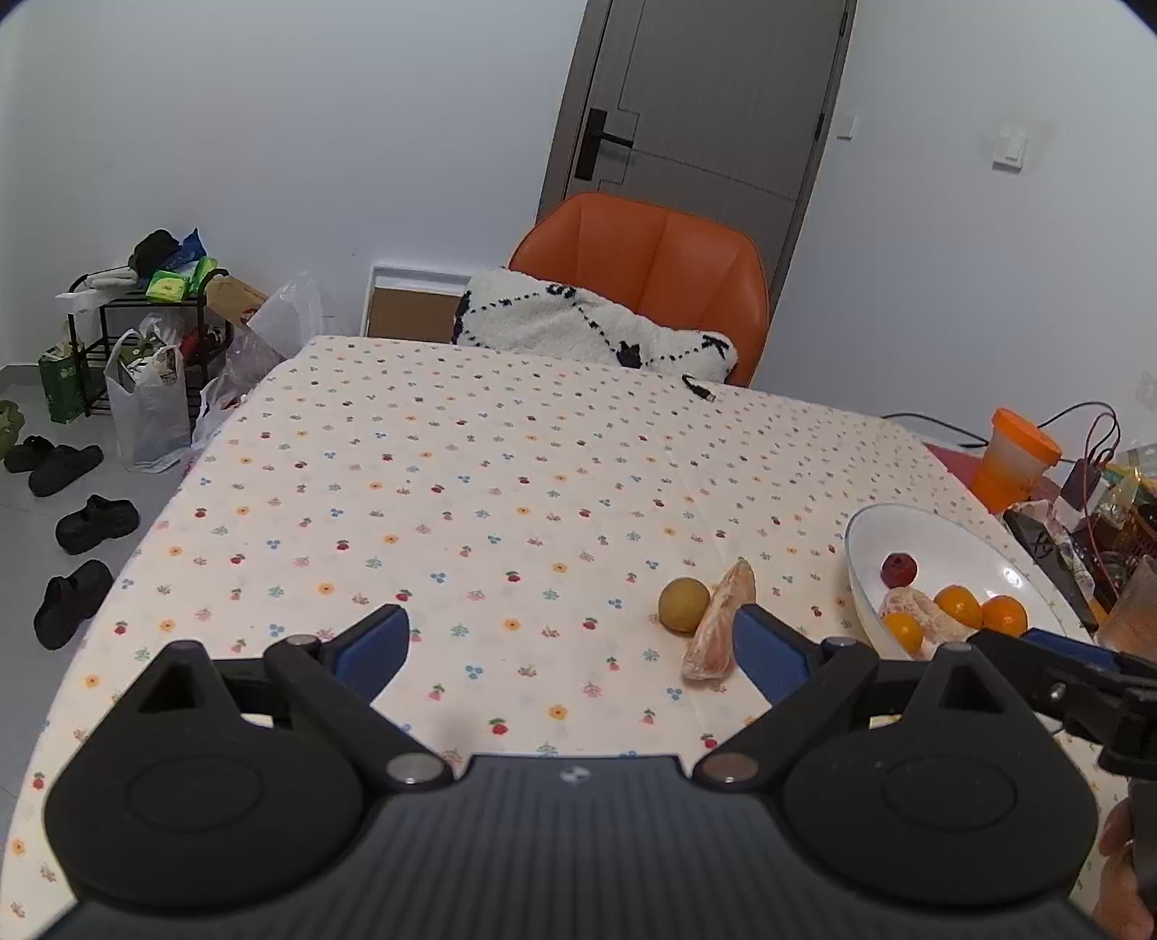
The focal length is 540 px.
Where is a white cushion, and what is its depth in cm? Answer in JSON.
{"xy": [594, 326], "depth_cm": 84.2}
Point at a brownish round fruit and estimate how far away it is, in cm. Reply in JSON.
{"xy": [684, 604], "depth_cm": 24.6}
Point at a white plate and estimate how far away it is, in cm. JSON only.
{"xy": [933, 532], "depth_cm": 33.2}
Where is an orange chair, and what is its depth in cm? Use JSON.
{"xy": [651, 268], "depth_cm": 93.1}
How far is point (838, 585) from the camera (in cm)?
30.9
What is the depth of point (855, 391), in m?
1.330
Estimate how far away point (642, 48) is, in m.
1.205
